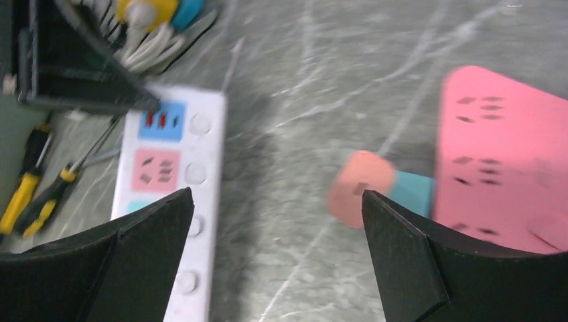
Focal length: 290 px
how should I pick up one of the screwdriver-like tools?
by the handle, clear of the cables
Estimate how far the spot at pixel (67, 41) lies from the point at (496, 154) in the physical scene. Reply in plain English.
It comes to 11.9 inches.
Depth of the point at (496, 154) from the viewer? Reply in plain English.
I'd estimate 6.8 inches.
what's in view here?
white strip with coloured squares, pink slab-like object with holes, small pink and teal block, yellow and blue object, cables, yellow-black handled tools, dark gripper fingers, grey marbled surface
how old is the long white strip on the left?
Can't tell its age from a photo.
